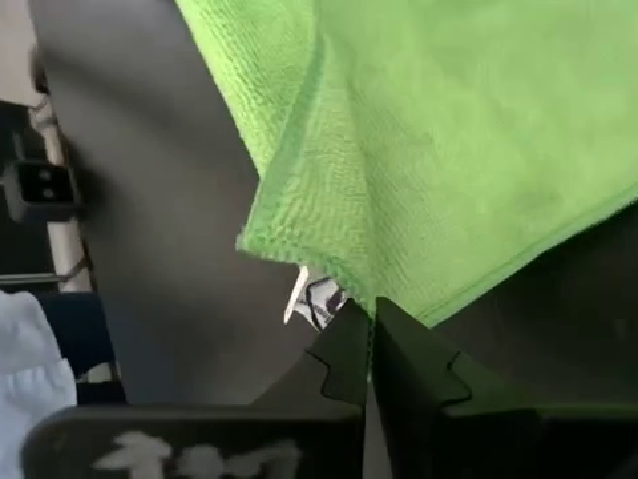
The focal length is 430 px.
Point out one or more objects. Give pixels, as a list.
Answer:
- white tag (313, 300)

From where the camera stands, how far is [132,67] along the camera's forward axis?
1.061 feet

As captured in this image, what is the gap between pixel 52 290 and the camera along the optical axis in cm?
222.7

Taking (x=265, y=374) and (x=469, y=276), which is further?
(x=265, y=374)

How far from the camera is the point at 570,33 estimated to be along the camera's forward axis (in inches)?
5.82

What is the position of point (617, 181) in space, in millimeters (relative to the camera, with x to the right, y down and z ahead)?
(98, -19, 139)

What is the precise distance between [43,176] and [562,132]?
380 millimetres

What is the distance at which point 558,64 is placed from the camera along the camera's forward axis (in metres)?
0.150

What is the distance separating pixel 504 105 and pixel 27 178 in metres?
0.362

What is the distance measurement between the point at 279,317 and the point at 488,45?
6.30 inches

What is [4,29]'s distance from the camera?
98.77 inches

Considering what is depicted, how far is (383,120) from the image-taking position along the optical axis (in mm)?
172

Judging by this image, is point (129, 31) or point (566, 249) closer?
point (566, 249)

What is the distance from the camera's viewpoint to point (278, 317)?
0.234 metres

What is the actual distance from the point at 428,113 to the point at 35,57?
0.433 meters

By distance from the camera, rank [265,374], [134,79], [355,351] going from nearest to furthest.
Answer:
1. [355,351]
2. [265,374]
3. [134,79]

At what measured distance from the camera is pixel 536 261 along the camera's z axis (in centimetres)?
15.6

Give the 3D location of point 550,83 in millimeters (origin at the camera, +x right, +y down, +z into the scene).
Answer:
(82, -55, 151)
